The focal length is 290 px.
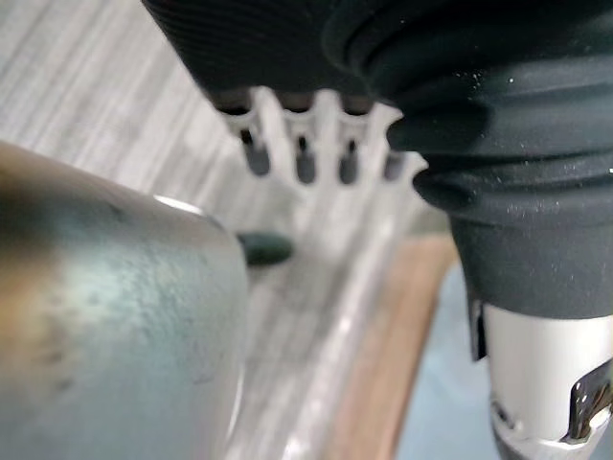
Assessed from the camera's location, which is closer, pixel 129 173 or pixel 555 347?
pixel 555 347

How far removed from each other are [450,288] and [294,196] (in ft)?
1.067

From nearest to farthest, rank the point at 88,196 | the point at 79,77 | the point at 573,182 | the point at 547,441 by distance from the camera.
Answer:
the point at 573,182, the point at 547,441, the point at 88,196, the point at 79,77

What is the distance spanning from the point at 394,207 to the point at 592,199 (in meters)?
0.611

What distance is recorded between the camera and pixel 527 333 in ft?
0.211

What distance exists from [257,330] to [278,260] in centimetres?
13.8

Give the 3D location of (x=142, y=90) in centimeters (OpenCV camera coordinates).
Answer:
(-30.6, -25.9, 51.2)

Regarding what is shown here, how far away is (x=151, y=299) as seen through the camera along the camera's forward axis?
79 mm

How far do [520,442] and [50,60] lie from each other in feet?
2.396

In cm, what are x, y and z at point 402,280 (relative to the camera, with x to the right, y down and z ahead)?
(17.0, 8.2, 56.7)

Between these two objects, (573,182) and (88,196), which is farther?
(88,196)

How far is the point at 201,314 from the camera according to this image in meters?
0.087

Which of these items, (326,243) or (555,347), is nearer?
(555,347)

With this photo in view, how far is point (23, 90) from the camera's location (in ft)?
1.531

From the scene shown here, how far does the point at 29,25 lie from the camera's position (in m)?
0.473

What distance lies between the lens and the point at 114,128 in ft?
1.635

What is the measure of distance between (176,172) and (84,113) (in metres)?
0.171

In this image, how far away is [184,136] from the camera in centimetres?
52.6

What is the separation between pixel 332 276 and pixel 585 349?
1.771ft

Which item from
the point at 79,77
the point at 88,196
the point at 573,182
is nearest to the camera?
the point at 573,182

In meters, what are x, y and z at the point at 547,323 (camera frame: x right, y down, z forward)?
(0.048, 0.018, 0.061)

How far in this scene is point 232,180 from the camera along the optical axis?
54.6cm

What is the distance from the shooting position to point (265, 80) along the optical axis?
3.28 inches
